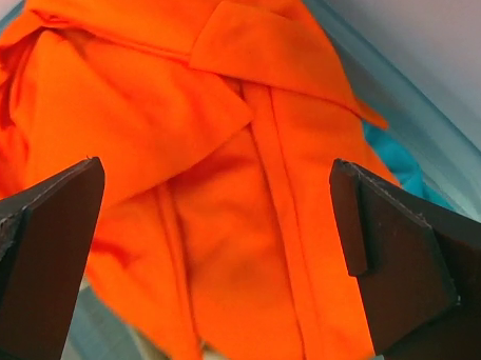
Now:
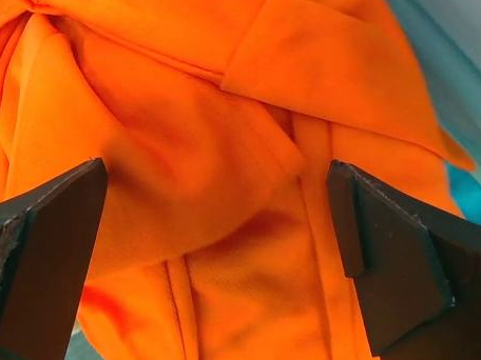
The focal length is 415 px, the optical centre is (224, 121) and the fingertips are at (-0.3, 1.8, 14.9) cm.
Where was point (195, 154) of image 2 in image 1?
[173, 111]
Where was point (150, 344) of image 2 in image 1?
[147, 269]
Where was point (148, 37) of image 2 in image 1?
[134, 34]
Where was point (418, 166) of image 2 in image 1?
[337, 117]
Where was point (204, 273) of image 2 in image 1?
[185, 203]
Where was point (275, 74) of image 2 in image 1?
[227, 54]
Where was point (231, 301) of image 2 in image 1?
[208, 223]
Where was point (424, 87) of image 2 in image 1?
[339, 64]
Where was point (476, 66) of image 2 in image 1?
[378, 51]
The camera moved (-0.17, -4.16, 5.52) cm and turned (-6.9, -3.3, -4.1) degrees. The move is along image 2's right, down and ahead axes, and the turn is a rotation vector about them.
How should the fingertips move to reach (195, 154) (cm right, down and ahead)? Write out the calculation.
In image 1: (173, 111)
Lens distortion: small
Corrected for the turn = (173, 111) rotated by (6.9, 3.3, 4.1) degrees = (199, 58)
Shift in y = 58 − 154 = -96 px
Pixels from centre = 58 − 121 = -63 px
Depth = (focal length × move down − pixels from centre × move ahead) / shift = (415 × (-4.16) − (-63) × 5.52) / (-96) = (-1726.4 − (-347.76)) / (-96) = -1378.64 / (-96) = 14.4 cm
Right of the camera = (x − centre x) × depth / focal length = (195 − 224) × 14.4 / 415 = -1.0 cm
Down from the camera = (y − centre y) × depth / focal length = (154 − 121) × 14.4 / 415 = 1.1 cm
From the fingertips = (right, down, depth) − fingertips = (-1.0, 1.1, 14.4) − (-0.3, 1.8, 14.9) = (-0.7, -0.7, -0.5) cm
Would closing now pinch that exact spot? yes
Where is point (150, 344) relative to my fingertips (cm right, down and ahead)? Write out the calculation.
In image 1: (147, 269)
Lens distortion: small
Corrected for the turn = (147, 269) rotated by (6.9, 3.3, 4.1) degrees = (165, 209)
Shift in y = 209 − 344 = -135 px
Pixels from centre = 209 − 121 = 88 px
Depth = (focal length × move down − pixels from centre × move ahead) / shift = (415 × (-4.16) − 88 × 5.52) / (-135) = (-1726.4 − 485.76) / (-135) = -2212.16 / (-135) = 16.4 cm
Right of the camera = (x − centre x) × depth / focal length = (150 − 224) × 16.4 / 415 = -2.9 cm
Down from the camera = (y − centre y) × depth / focal length = (344 − 121) × 16.4 / 415 = 8.8 cm
From the fingertips = (right, down, depth) − fingertips = (-2.9, 8.8, 16.4) − (-0.3, 1.8, 14.9) = (-2.6, 7.0, 1.5) cm
Would closing now pinch that exact spot? no
